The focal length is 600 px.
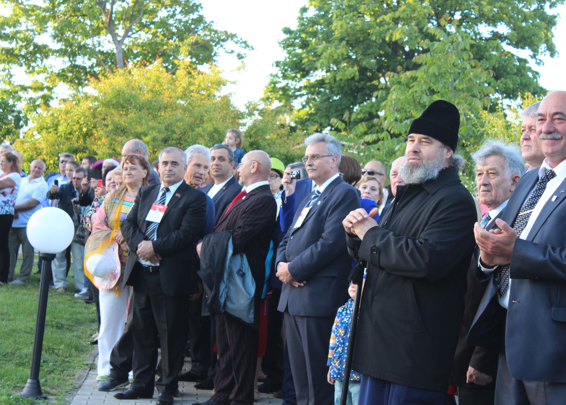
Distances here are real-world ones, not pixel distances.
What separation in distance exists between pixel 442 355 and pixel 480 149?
1802mm

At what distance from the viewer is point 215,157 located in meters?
6.37

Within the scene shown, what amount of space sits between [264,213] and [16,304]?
17.0ft

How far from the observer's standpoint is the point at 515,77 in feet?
76.0

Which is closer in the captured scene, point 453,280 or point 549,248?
point 549,248

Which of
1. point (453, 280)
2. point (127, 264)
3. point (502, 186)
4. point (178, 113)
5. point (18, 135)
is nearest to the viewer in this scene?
point (453, 280)

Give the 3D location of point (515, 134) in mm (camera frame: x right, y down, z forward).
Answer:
(3490, -1019, 9002)

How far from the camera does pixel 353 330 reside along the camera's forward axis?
3268 millimetres

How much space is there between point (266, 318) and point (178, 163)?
175cm

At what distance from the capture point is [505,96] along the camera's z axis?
2396cm

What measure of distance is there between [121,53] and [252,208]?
26.2m

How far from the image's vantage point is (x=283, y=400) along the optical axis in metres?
5.64

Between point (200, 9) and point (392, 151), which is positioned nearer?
point (392, 151)

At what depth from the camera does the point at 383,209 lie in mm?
5829

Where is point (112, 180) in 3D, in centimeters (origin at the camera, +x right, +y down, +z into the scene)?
(-194, -25, 684)

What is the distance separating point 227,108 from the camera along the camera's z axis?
20.6m

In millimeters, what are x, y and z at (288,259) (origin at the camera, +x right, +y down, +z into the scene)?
(42, 459, 4821)

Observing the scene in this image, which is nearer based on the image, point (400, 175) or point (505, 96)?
point (400, 175)

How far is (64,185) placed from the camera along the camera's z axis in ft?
35.3

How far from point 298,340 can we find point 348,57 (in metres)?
21.3

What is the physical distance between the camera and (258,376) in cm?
664

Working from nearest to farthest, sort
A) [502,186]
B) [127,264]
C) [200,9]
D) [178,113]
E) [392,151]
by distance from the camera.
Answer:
[502,186] < [127,264] < [392,151] < [178,113] < [200,9]

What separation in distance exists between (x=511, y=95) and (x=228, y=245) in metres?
21.3
